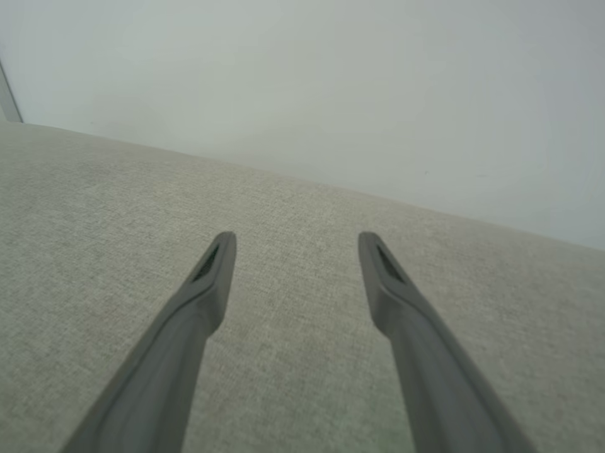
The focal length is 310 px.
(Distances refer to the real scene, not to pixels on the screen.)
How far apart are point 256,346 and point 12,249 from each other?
159 mm

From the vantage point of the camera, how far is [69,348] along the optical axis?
4.84 inches

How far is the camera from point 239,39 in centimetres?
44.4

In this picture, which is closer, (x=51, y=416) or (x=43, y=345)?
(x=51, y=416)

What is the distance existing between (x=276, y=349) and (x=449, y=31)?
40.0 centimetres

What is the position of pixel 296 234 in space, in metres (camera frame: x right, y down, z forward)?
(-0.004, 0.006, 0.208)

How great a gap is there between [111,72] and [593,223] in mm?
806

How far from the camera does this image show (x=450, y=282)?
0.182 meters

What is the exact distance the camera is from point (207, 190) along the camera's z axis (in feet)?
0.842

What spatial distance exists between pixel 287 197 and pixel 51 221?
168mm

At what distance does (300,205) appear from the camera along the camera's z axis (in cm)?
25.0

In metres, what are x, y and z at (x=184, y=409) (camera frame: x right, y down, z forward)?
(-0.027, 0.042, 0.068)

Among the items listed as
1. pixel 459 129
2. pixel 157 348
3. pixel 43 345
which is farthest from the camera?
pixel 459 129

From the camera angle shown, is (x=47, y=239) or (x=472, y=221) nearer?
(x=47, y=239)

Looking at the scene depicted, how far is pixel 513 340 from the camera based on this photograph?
5.81 inches

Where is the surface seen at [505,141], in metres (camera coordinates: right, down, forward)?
(0.254, -0.107, 0.384)

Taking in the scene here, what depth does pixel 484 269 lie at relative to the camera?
0.196 m

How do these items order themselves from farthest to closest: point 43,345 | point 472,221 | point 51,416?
point 472,221, point 43,345, point 51,416

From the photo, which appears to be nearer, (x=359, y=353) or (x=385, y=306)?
(x=385, y=306)

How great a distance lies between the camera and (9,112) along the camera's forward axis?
70.7 centimetres

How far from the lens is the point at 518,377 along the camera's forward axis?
0.430ft

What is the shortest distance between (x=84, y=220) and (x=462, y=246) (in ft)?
0.855

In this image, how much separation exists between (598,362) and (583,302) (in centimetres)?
4.9
